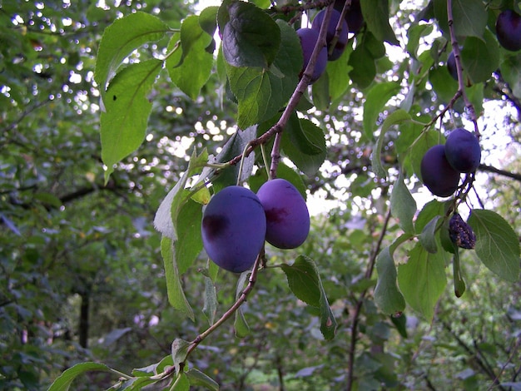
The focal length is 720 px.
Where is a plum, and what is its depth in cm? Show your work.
Location: (234, 228)
Edges: (232, 271), (235, 185)
Span in pixels = sqrt((235 - 232)**2 + (271 - 185)**2) = 86 px
Real span ~ 3.8 cm
Distance from the camera = focal length * real span / span in pixels = 720 * 3.8 / 86 = 31.8 cm
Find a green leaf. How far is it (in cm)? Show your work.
Location: (126, 111)
Edges: (105, 180), (144, 61)
Span in pixels = sqrt((144 - 105)**2 + (180 - 61)**2) = 125 px
Real span ~ 7.2 cm
Distance from the camera = focal length * real span / span in pixels = 720 * 7.2 / 125 = 41.5 cm
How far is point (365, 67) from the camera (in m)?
0.522
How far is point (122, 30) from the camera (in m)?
0.395
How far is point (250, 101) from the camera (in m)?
0.346
